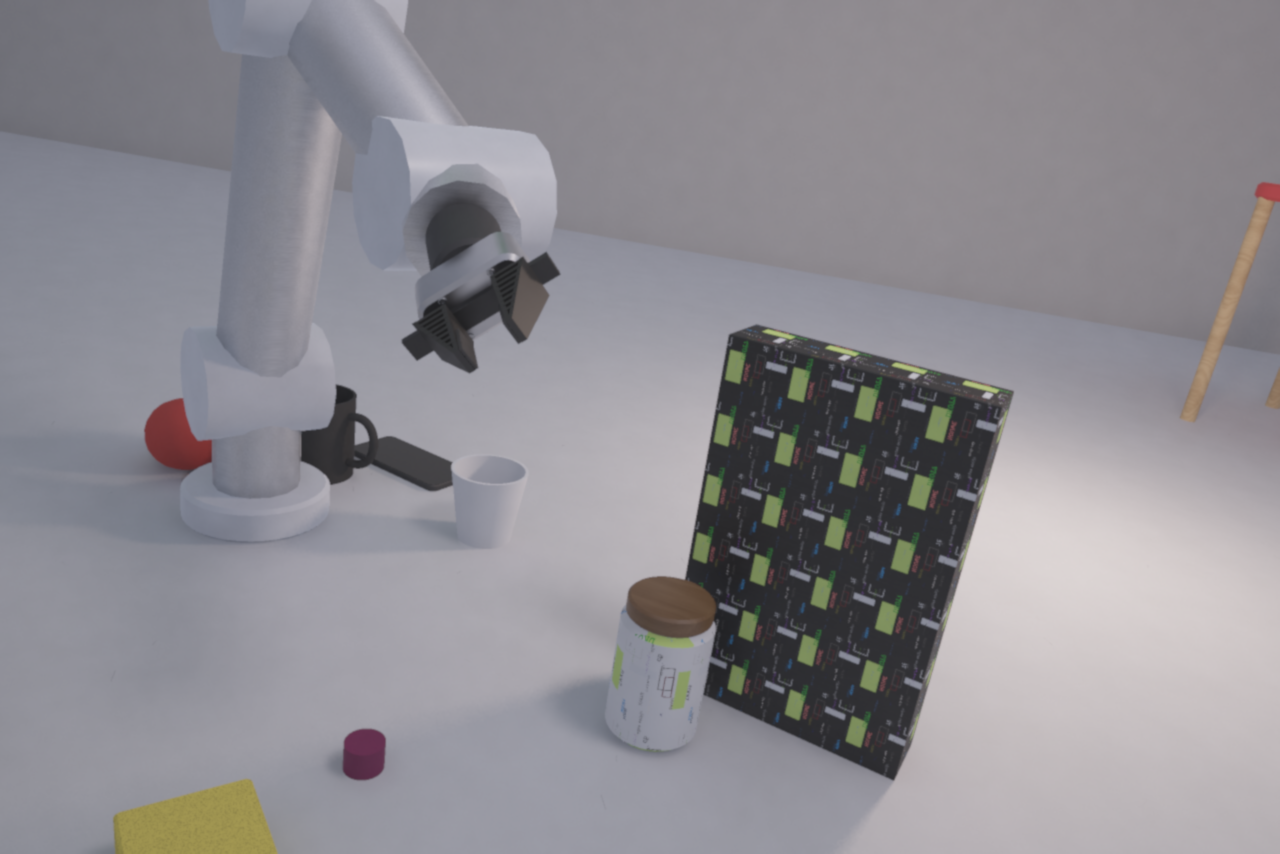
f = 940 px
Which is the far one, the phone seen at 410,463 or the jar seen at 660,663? the phone
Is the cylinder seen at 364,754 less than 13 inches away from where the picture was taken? no
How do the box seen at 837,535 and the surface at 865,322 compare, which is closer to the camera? the box seen at 837,535
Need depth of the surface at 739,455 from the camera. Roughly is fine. approx. 28 inches
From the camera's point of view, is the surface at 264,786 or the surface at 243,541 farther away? the surface at 243,541
